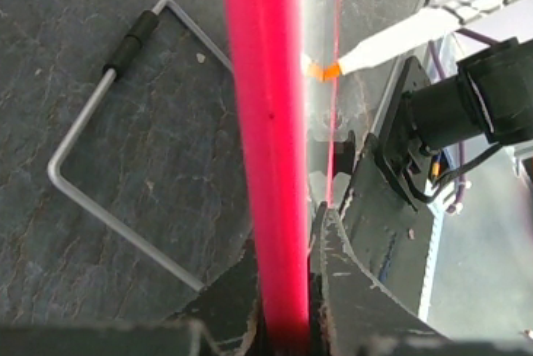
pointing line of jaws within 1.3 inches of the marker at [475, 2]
No.
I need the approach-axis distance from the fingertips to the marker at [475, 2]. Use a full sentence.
Along where the gripper points, the separation between its tips and the marker at [475, 2] is 2.4 inches.
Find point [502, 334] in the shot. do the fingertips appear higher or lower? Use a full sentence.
In the shot, the fingertips appear higher than point [502, 334].
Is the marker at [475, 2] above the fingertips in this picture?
Yes.
